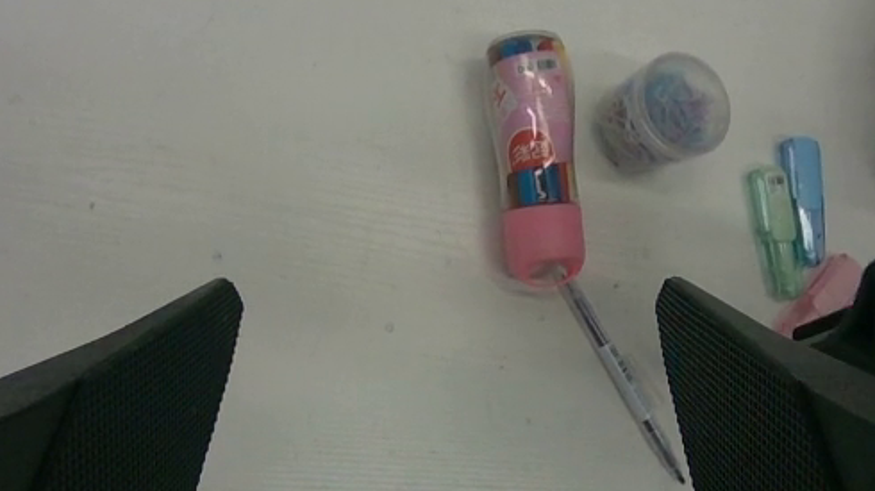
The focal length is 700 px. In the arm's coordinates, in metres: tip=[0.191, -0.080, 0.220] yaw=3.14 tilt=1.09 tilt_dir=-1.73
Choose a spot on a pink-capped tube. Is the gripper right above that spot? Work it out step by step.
Pink-capped tube: pixel (529, 88)
Going straight down, the gripper lands at: (333, 354)
Gap right in the picture ~ 0.090 m
Gap up in the picture ~ 0.135 m
Picture right, in the arm's axes = (cos(yaw), sin(yaw)) = (cos(3.14), sin(3.14)) = (-1.000, 0.002)
Picture up, in the arm's axes = (-sin(yaw), cos(yaw)) = (-0.002, -1.000)
Move = gap right * picture right + gap up * picture up = 0.090 * (-1.000, 0.002) + 0.135 * (-0.002, -1.000) = (-0.090, -0.135) m
New position = tip + move = (0.191, -0.080) + (-0.090, -0.135) = (0.101, -0.215) m
Distance to move = sqrt((-0.090)**2 + (-0.135)**2) = 0.162 m
Lined up (within 0.02 m)? 0.162 >= 0.02, so no
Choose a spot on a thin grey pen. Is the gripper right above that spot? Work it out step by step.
Thin grey pen: pixel (616, 365)
Going straight down, the gripper lands at: (333, 354)
Gap right in the picture ~ 0.157 m
Gap up in the picture ~ -0.006 m
Picture right, in the arm's axes = (cos(yaw), sin(yaw)) = (cos(3.14), sin(3.14)) = (-1.000, 0.002)
Picture up, in the arm's axes = (-sin(yaw), cos(yaw)) = (-0.002, -1.000)
Move = gap right * picture right + gap up * picture up = 0.157 * (-1.000, 0.002) + (-0.006) * (-0.002, -1.000) = (-0.157, 0.006) m
New position = tip + move = (0.191, -0.080) + (-0.157, 0.006) = (0.034, -0.074) m
Distance to move = sqrt((-0.157)**2 + 0.006**2) = 0.157 m
Lined up (within 0.02 m)? 0.157 >= 0.02, so no
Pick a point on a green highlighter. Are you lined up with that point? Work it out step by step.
Green highlighter: pixel (775, 225)
Going straight down, the gripper lands at: (333, 354)
Gap right in the picture ~ 0.268 m
Gap up in the picture ~ 0.080 m
Picture right, in the arm's axes = (cos(yaw), sin(yaw)) = (cos(3.14), sin(3.14)) = (-1.000, 0.002)
Picture up, in the arm's axes = (-sin(yaw), cos(yaw)) = (-0.002, -1.000)
Move = gap right * picture right + gap up * picture up = 0.268 * (-1.000, 0.002) + 0.080 * (-0.002, -1.000) = (-0.268, -0.079) m
New position = tip + move = (0.191, -0.080) + (-0.268, -0.079) = (-0.077, -0.159) m
Distance to move = sqrt((-0.268)**2 + (-0.079)**2) = 0.279 m
Lined up (within 0.02 m)? 0.279 >= 0.02, so no
